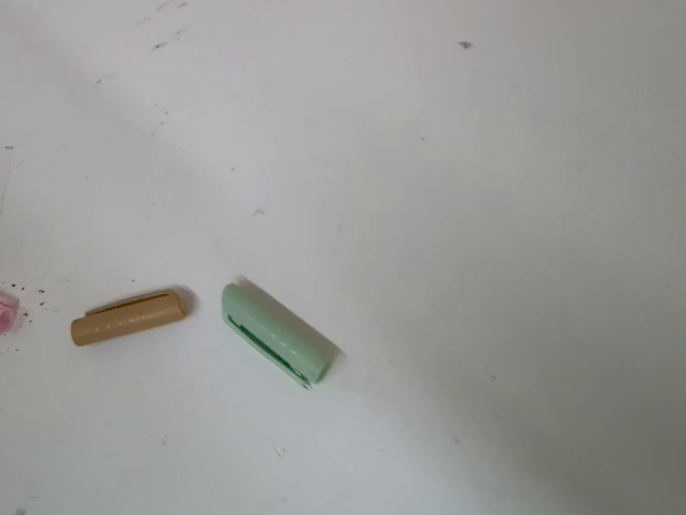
the point at x=464, y=473 distance from viewpoint:
23.4 cm
estimated depth of the point at x=679, y=109:
28.5 cm
the point at x=573, y=90 camera range:
29.1 cm
the point at x=631, y=282 distance from lens:
25.8 cm
camera range to the point at x=267, y=363:
25.0 cm
measured depth of the point at x=278, y=32:
31.4 cm
the point at x=223, y=5 observed depth:
32.5 cm
the point at x=464, y=473–the point at x=223, y=5 distance:
26.9 cm
